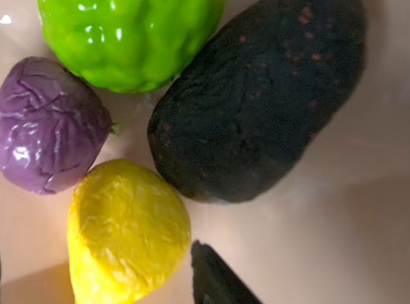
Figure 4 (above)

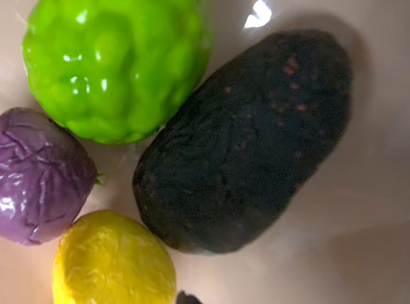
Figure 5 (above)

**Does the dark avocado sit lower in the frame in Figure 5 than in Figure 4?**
yes

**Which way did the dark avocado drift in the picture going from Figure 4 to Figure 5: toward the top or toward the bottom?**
toward the bottom

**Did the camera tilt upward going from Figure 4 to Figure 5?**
yes

